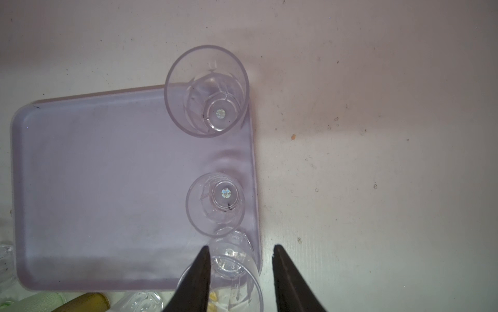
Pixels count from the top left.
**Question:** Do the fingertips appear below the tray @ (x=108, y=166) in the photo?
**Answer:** Yes

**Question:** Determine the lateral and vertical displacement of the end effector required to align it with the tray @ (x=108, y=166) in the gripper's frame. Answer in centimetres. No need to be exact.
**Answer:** 20cm left; 5cm down

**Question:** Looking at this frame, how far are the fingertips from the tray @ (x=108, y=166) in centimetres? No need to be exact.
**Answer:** Approx. 27cm

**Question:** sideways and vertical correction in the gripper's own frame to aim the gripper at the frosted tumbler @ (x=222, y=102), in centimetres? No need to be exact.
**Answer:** 2cm left; 4cm up

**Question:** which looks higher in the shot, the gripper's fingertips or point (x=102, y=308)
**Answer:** The gripper's fingertips

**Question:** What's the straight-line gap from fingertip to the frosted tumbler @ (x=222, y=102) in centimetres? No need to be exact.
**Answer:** Approx. 20cm

